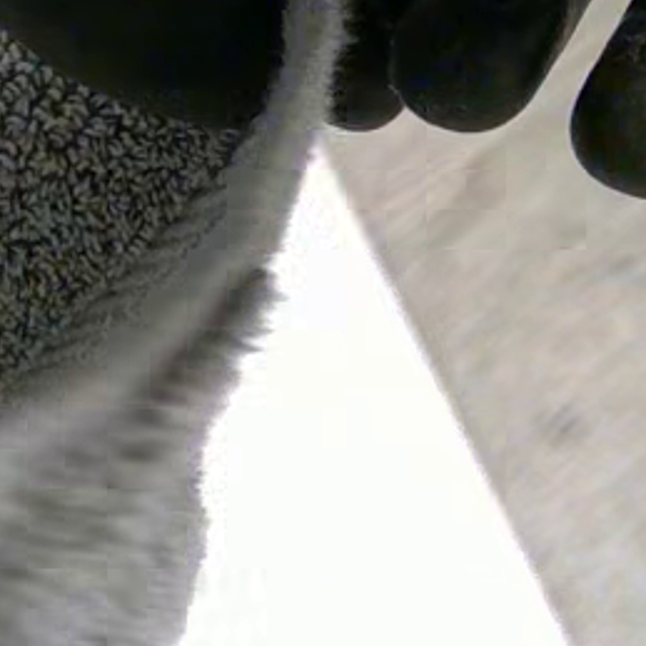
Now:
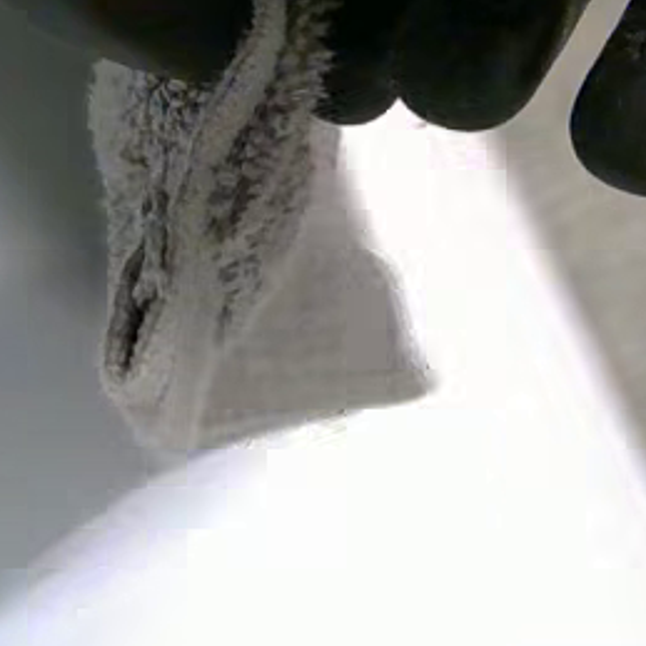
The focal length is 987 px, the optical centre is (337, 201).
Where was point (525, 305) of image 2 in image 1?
[510, 637]
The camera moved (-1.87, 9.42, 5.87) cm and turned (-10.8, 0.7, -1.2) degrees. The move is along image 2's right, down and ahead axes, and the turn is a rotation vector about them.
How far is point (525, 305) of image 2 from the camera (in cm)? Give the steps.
Same point in image 1: (510, 637)
Lens distortion: small
Without the rotation = (510, 637) rotated by (10.8, -0.7, 1.2) degrees = (481, 432)
Parallax in y = 432 - 305 = 127 px
Pixels from centre = 432 - 201 = 231 px
Depth = (focal length * move down - pixels from centre * move ahead) / parallax = (987 * 9.42 - 231 * 5.87) / 127 = (9297.54 - 1355.97) / 127 = 7941.57 / 127 = 62.5 cm
